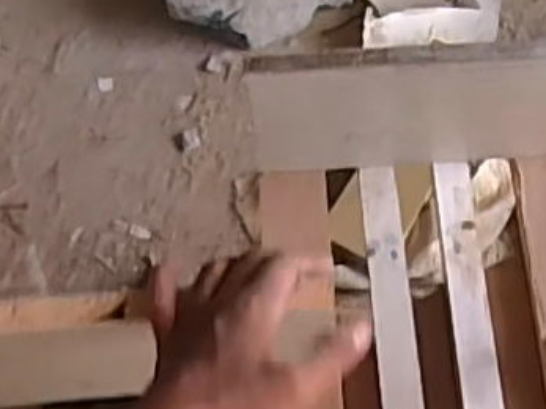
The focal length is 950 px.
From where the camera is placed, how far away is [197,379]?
0.468 m

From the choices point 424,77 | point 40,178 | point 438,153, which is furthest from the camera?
point 40,178

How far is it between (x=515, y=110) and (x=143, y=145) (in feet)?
1.535

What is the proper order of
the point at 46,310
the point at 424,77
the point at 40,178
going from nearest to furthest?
1. the point at 46,310
2. the point at 424,77
3. the point at 40,178

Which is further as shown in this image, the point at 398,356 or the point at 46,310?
the point at 398,356

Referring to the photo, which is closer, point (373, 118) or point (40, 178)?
point (373, 118)

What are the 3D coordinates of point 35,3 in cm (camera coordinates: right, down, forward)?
(-26.7, -22.8, 109.7)

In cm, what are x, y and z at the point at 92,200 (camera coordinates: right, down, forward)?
(-18.1, -0.5, 99.5)

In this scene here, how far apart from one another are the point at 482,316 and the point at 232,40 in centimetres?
49.7

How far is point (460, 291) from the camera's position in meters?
0.690

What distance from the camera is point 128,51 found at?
42.08 inches

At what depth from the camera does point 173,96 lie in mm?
1042

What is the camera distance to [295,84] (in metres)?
0.616

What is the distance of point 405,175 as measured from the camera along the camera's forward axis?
0.923 m

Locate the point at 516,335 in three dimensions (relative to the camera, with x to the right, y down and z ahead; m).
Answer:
(0.176, 0.095, 0.683)

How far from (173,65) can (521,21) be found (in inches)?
15.70

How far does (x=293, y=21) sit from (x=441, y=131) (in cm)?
37.1

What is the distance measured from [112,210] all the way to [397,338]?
40.8cm

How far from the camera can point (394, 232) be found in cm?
70.7

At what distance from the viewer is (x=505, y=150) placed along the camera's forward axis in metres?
0.713

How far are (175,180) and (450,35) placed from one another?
1.097 feet

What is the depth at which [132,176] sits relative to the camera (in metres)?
1.004
